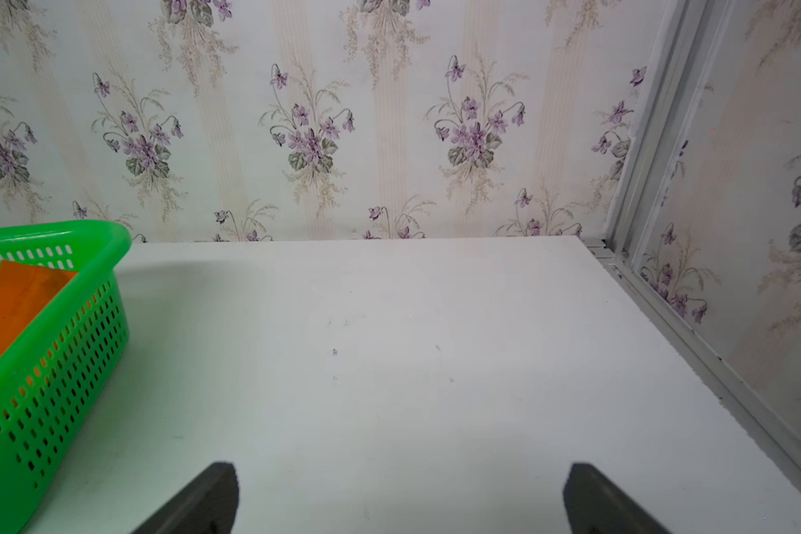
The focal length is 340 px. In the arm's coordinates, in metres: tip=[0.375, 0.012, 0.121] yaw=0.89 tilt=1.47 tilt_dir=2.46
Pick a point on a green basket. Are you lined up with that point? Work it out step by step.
Green basket: pixel (61, 360)
Spot straight below the gripper: below the image
Offset right in the image ≈ -0.217 m
Offset up in the image ≈ 0.107 m
Image right, in the arm's axes = (cos(yaw), sin(yaw)) = (cos(0.89), sin(0.89)) = (0.629, 0.777)
Image up, in the arm's axes = (-sin(yaw), cos(yaw)) = (-0.777, 0.629)
Move = offset right × image right + offset up × image up = -0.217 × (0.629, 0.777) + 0.107 × (-0.777, 0.629) = (-0.220, -0.101) m
New position = tip + move = (0.375, 0.012) + (-0.220, -0.101) = (0.155, -0.089) m
Distance to move = √((-0.220)² + (-0.101)²) = 0.242 m
Lined up (within 0.02 m)? 0.242 ≥ 0.02, so no
